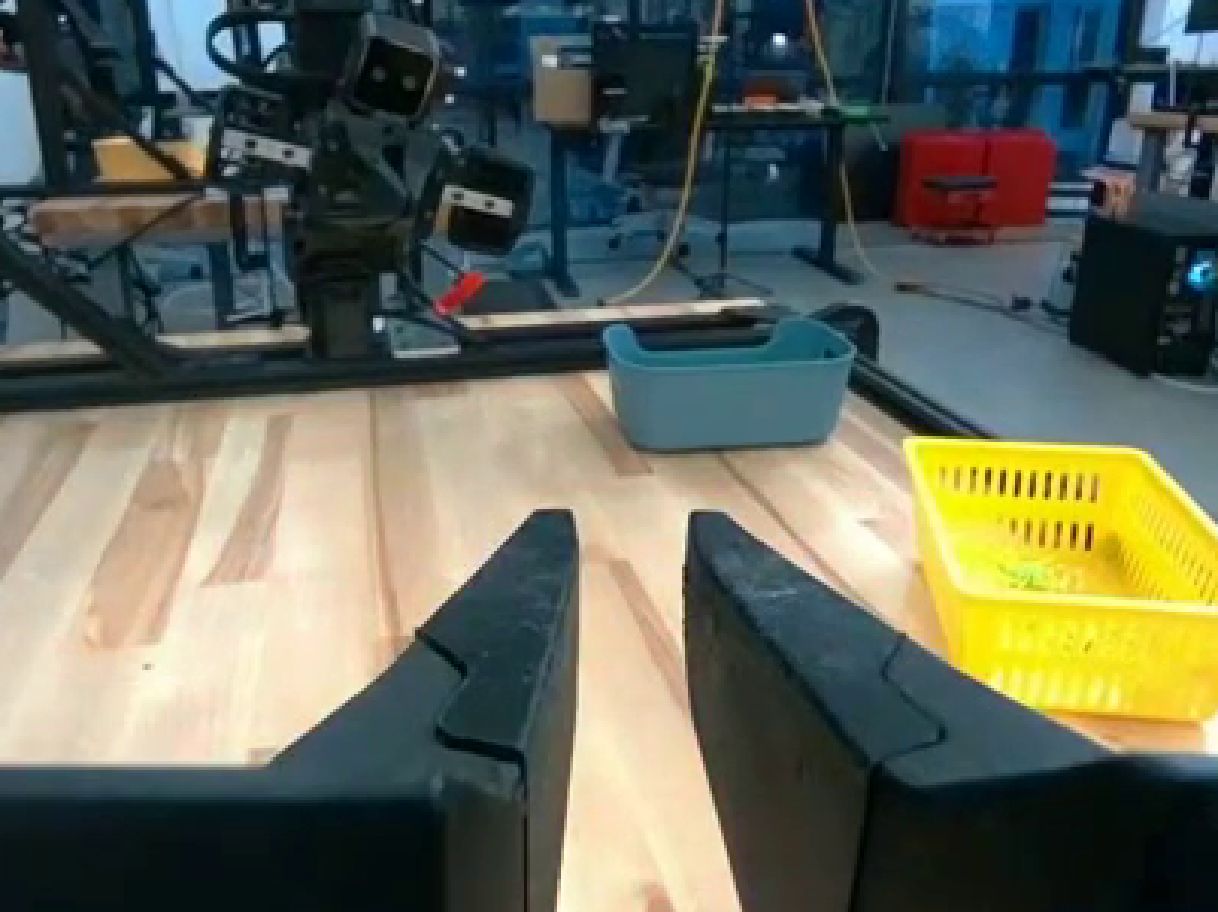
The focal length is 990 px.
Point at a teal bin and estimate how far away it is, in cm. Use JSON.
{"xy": [704, 401], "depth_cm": 60.8}
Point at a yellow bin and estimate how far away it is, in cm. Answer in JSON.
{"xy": [1110, 607], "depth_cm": 34.4}
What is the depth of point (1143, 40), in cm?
452.4
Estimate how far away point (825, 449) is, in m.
0.619
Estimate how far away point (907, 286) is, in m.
4.230
